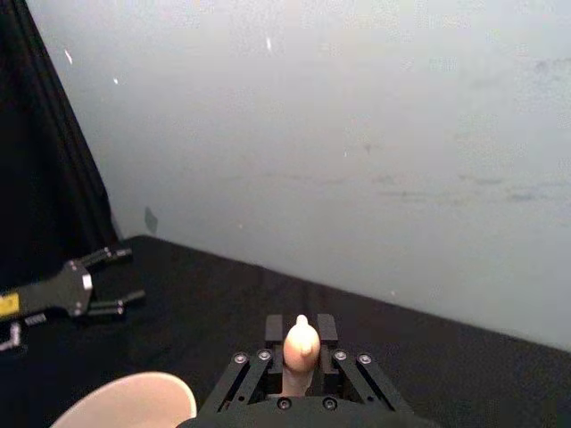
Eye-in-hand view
Prompt: Camera-to-spot at pixel (43, 364) range? In mm, please. A rough figure will do.
Response: Roughly 486 millimetres.

Prompt: What's the distance to the spot at pixel (123, 270) from the camera position? In mm, please. A rough figure will do.
Response: Roughly 735 millimetres.

Prompt: Is the spot at pixel (84, 337) nearer to the camera than the spot at pixel (544, 40), or the other way round?
Response: The spot at pixel (544, 40).

Prompt: is the spot at pixel (447, 28) more distant from the lens than the spot at pixel (387, 105)
Response: Nope.

Prompt: The spot at pixel (568, 99) is how far from the camera? In mm, please. A rough figure will do.
Response: Roughly 293 millimetres.

